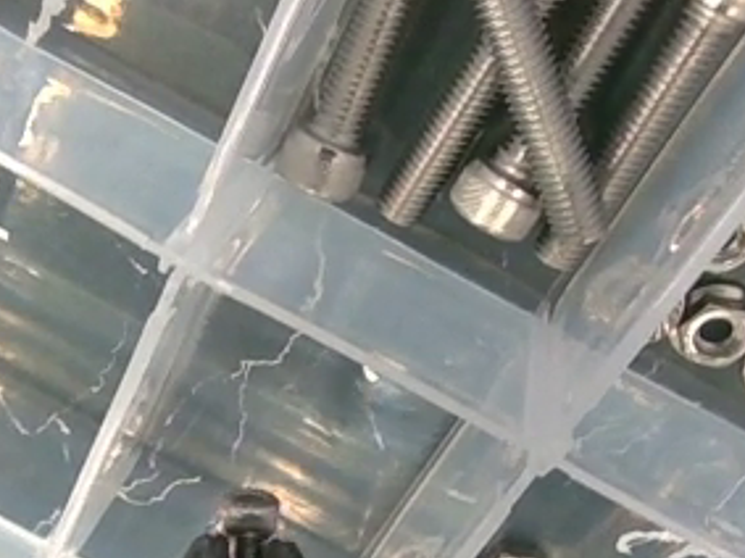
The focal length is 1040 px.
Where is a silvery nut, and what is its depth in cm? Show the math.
Location: (717, 325)
Opposite edges: (702, 364), (736, 284)
Apparent size = √((736 − 702)² + (364 − 284)²) = 87 px
Actual size ≈ 1.3 cm
Distance = focal length × actual size / apparent size = 1040 × 1.3 / 87 = 15.5 cm
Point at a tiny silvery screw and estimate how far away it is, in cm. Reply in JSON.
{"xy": [319, 159], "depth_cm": 14.7}
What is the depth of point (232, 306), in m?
0.175
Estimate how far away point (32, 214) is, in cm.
17.8
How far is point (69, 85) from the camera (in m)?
0.153
